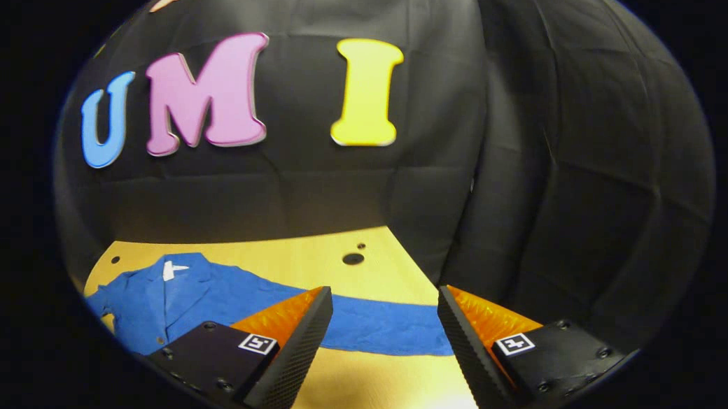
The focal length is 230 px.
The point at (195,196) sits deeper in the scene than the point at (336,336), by 181 millimetres.
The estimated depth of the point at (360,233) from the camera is 645 millimetres.
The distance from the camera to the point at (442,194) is 659 millimetres.
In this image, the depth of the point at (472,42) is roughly 450 millimetres.
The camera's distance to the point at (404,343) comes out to 275 millimetres.
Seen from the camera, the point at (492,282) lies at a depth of 620 millimetres.
